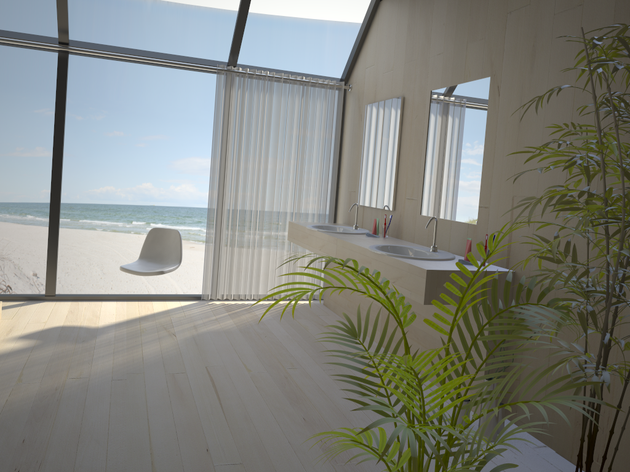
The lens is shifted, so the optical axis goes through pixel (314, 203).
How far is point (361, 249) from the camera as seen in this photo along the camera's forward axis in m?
3.42

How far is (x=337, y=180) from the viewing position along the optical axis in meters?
5.27

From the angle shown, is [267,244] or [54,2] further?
[54,2]

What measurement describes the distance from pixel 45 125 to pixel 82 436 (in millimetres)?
12883

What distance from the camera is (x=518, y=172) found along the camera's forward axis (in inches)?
113

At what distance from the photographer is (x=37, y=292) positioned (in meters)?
13.7

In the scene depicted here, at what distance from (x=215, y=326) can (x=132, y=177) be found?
36.6ft

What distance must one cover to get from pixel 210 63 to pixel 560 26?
306 centimetres

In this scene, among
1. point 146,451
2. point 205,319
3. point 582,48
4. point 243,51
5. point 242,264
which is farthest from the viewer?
point 243,51

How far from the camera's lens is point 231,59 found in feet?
15.8

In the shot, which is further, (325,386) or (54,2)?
(54,2)

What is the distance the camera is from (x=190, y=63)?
475cm

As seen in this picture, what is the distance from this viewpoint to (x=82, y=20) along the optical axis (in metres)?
13.7

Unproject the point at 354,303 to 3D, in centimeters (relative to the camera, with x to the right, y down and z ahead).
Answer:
(32, 82, 444)

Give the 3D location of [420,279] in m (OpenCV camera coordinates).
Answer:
(0.53, 0.38, 2.73)

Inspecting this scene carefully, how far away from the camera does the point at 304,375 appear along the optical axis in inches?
128

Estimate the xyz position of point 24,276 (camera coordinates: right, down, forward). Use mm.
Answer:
(-7230, 1815, 13545)

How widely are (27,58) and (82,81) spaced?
1.31 metres

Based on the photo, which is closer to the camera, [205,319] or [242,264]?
[205,319]

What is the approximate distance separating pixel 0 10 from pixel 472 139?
43.7 ft

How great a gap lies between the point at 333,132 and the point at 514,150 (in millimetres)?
2433

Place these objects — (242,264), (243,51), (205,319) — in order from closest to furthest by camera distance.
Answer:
(205,319) → (242,264) → (243,51)

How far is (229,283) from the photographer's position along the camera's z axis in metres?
4.93
